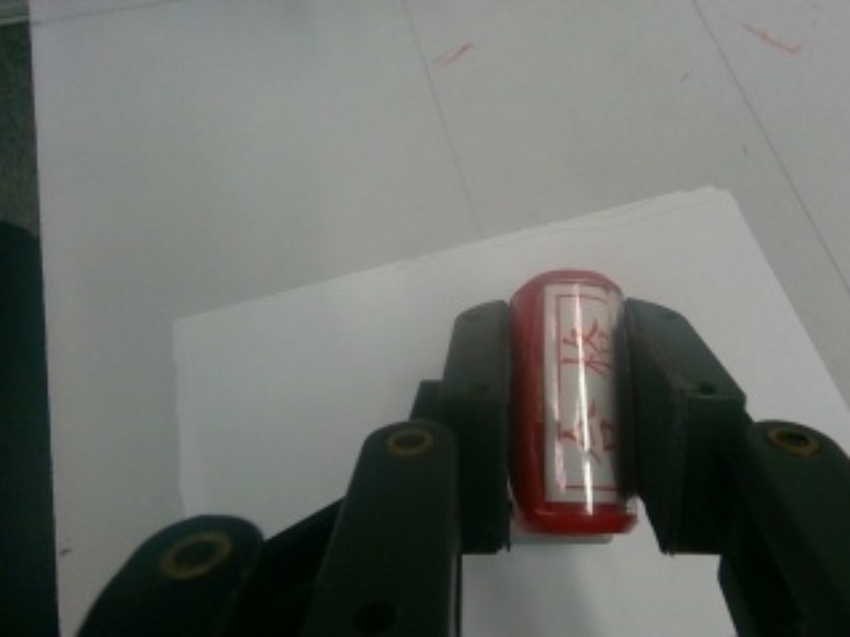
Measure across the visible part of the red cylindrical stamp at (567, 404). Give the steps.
Actual size ≈ 4.1 cm
Edges: (561, 271), (574, 531)
Size in the image = √((574 - 561)² + (531 - 271)²) = 260 px
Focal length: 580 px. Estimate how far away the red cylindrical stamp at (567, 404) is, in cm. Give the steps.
Distance from the camera = focal length × actual size / size in the image = 580 × 4.1 / 260 = 9.1 cm
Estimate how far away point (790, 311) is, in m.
0.151
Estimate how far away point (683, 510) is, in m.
0.076
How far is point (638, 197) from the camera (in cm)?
16.1
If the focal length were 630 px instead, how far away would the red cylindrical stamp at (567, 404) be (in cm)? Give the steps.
Distance from the camera = focal length × actual size / size in the image = 630 × 4.1 / 260 = 9.9 cm
